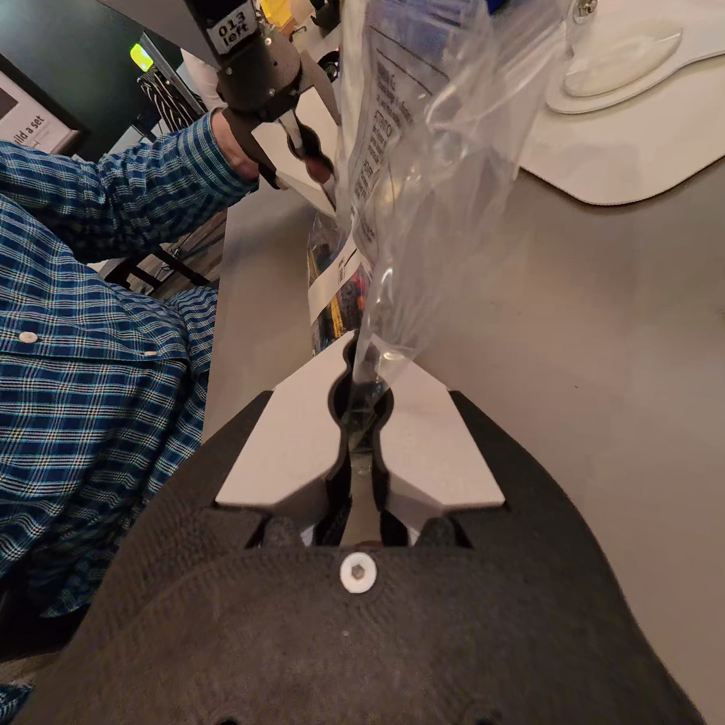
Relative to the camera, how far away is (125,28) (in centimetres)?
246.4

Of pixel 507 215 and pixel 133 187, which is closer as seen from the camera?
pixel 507 215

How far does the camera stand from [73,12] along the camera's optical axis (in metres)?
2.35

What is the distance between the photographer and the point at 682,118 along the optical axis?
0.17 m

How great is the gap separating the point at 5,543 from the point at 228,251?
0.41 meters

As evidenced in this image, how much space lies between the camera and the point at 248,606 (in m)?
0.04

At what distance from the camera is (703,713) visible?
89mm

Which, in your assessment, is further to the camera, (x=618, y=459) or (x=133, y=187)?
(x=133, y=187)

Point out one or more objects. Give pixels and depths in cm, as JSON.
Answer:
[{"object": "bag", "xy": [412, 196], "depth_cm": 6.7}, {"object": "plaid sleeve", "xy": [155, 185], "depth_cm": 38.1}]

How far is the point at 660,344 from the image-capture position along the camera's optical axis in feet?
0.44

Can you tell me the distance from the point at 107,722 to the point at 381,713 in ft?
0.11

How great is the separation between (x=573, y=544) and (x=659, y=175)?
0.21 meters

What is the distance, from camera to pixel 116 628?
0.05 m

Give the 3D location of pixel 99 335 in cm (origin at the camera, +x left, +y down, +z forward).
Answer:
(24.9, -2.6, 28.9)

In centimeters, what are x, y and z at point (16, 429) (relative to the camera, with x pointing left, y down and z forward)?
(27.1, 5.3, 23.8)

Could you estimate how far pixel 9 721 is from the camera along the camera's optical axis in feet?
0.91

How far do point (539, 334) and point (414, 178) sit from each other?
131mm

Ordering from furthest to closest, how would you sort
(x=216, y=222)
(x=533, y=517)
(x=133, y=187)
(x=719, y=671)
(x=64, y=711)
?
(x=216, y=222) → (x=133, y=187) → (x=719, y=671) → (x=533, y=517) → (x=64, y=711)
